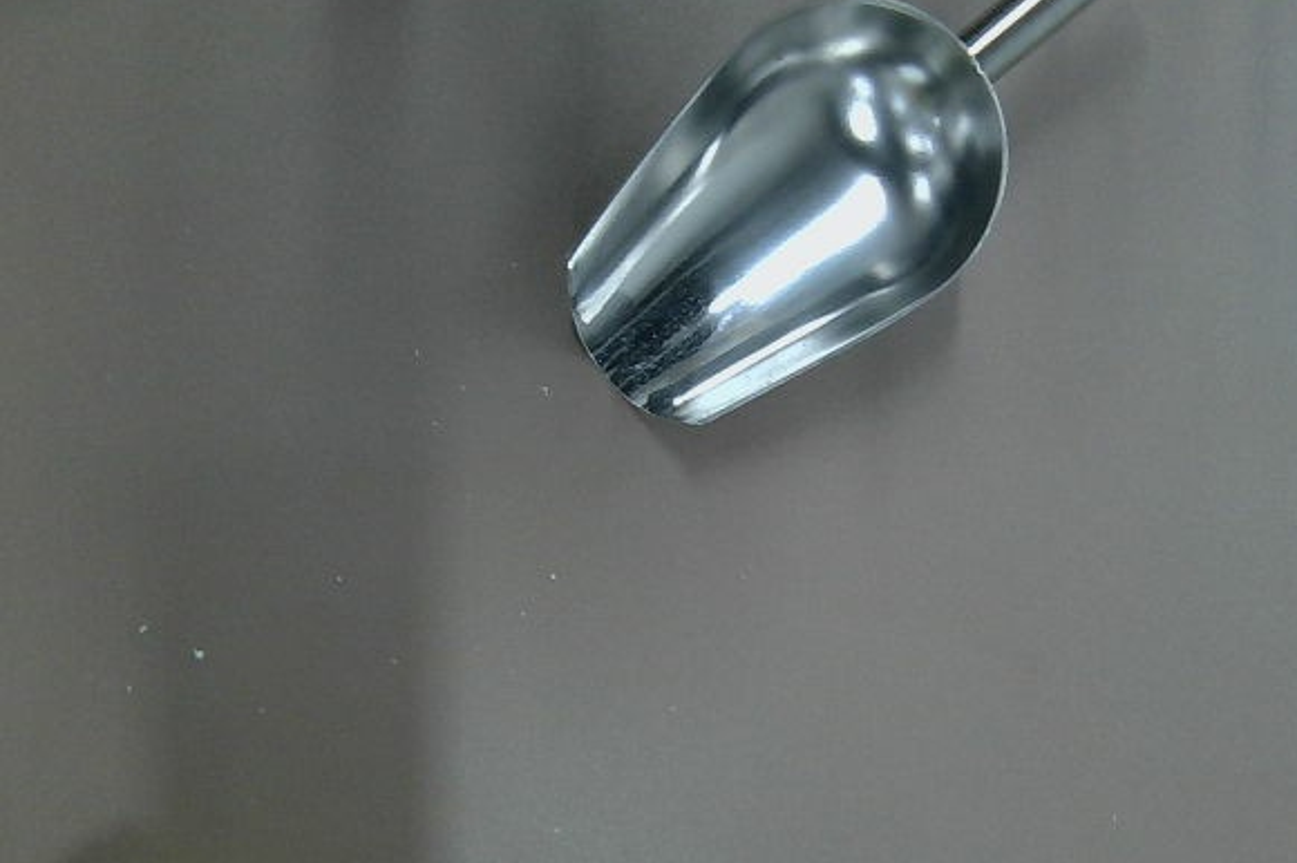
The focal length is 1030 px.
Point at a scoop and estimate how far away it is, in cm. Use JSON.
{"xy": [783, 200], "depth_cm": 32.6}
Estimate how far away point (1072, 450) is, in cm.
36.2
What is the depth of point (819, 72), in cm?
32.0
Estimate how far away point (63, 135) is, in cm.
33.0
